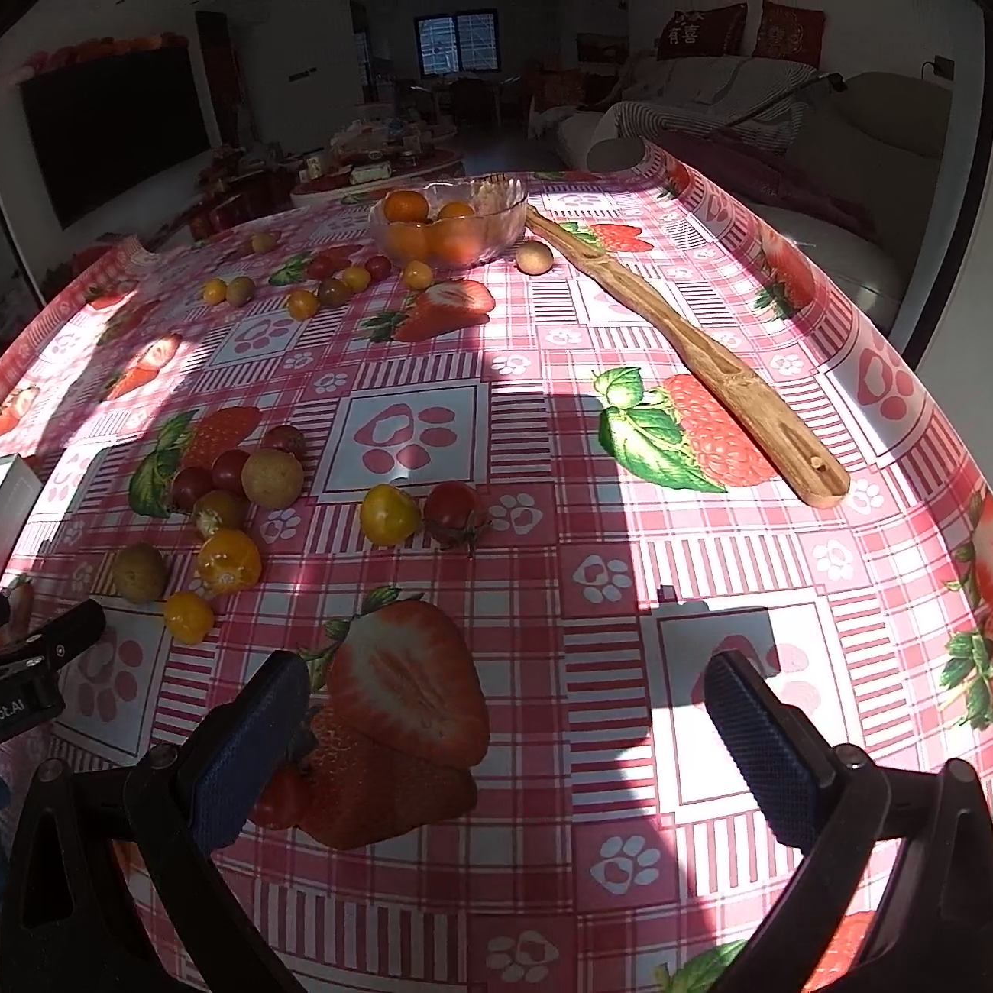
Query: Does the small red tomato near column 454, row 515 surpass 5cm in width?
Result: No
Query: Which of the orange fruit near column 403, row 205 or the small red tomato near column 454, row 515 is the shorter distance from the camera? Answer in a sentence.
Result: That's the small red tomato.
